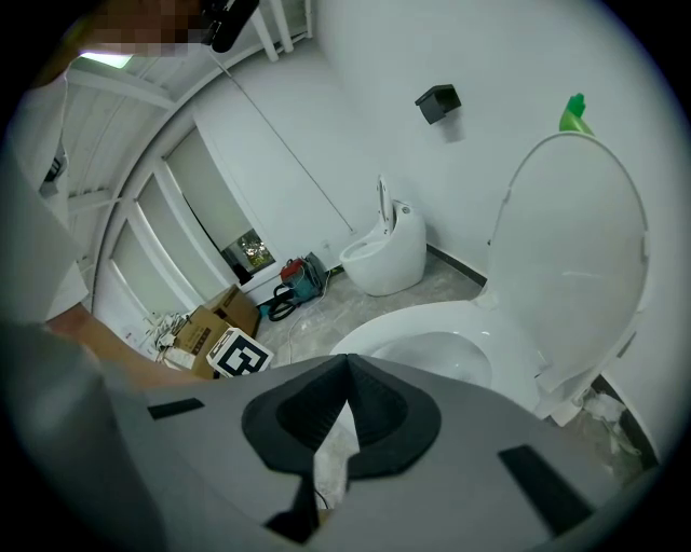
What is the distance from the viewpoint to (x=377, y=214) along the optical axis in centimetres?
169.5

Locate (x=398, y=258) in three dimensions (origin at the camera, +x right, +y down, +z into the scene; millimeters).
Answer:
(342, -104, 1048)

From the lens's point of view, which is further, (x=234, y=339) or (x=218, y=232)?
(x=218, y=232)

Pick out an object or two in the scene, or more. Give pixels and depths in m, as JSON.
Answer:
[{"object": "cardboard box", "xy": [209, 318], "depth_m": 1.069}]

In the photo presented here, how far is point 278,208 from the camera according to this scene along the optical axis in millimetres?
1595

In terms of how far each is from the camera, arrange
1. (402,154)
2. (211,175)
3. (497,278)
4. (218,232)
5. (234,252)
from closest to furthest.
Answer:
(497,278), (402,154), (211,175), (218,232), (234,252)

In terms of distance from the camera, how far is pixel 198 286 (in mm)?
1887

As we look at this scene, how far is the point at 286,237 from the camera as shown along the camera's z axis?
174.4 centimetres

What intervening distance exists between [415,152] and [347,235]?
1.07 meters

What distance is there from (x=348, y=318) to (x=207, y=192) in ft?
7.20

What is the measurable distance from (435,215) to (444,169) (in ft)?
1.29

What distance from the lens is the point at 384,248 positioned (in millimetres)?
1014

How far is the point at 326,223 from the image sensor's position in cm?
171.6

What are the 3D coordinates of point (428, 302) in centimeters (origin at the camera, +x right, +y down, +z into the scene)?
(54.0, 19.2, 101.6)

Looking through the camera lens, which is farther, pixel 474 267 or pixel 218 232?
pixel 218 232

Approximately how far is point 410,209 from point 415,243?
0.708ft

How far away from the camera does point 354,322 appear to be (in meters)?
1.18

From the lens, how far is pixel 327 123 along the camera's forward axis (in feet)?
4.06
